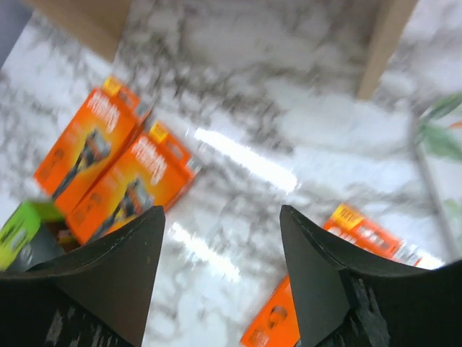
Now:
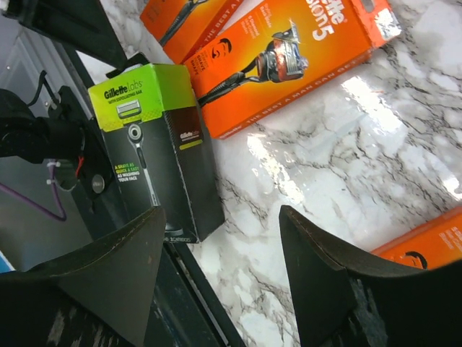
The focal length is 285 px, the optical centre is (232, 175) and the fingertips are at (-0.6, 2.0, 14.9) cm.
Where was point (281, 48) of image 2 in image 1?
[134, 193]
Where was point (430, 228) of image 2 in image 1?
[280, 285]
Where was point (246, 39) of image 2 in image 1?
[109, 192]
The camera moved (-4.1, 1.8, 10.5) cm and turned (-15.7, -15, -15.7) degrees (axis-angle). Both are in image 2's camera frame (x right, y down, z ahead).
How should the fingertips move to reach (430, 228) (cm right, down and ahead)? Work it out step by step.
Same point in image 1: (280, 285)
Lens distortion: small
With the camera's turn undone = (280, 285) rotated by (15.7, 15, 15.7) degrees = (333, 226)
Parallax in x = 333 − 430 = -97 px
Pixels from centre = 333 − 232 = 101 px
Depth = (focal length × move right − pixels from centre × move ahead) ÷ parallax = (285 × (-4.1) − 101 × 10.5) ÷ (-97) = (-1168.5 − 1060.5) ÷ (-97) = -2229 ÷ (-97) = 23.0 cm
Right of the camera ≈ 16.2 cm
Down from the camera ≈ 4.3 cm
Offset = (right, down, depth) − fingertips = (16.2, 4.3, 23.0) − (-0.6, 2.0, 14.9) = (16.8, 2.3, 8.1) cm
Between the fingers? no
